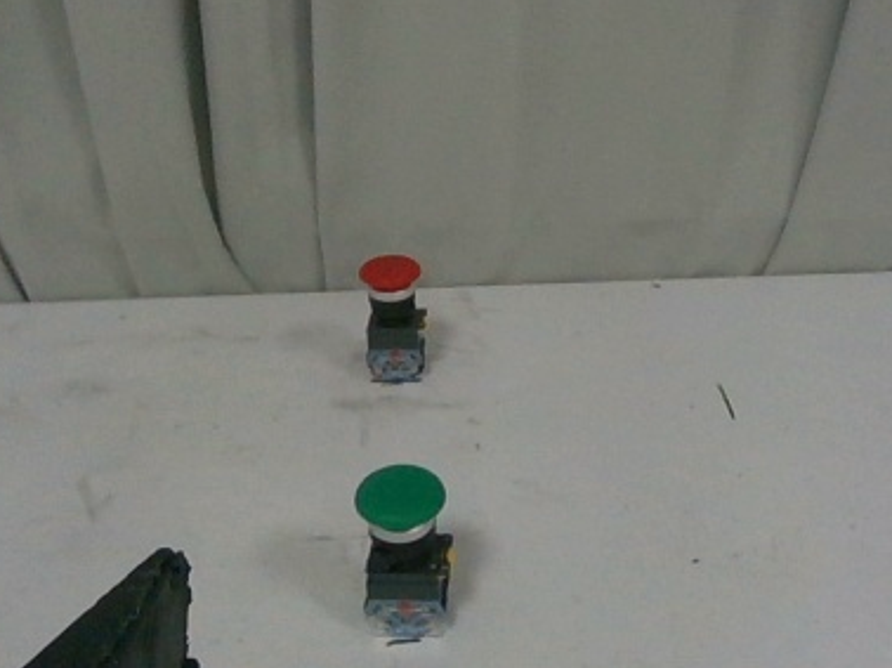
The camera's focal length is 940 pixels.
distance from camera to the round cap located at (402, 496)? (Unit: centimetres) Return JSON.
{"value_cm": 39.9}
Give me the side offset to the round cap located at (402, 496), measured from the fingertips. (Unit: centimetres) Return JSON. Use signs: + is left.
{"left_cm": 3.3}
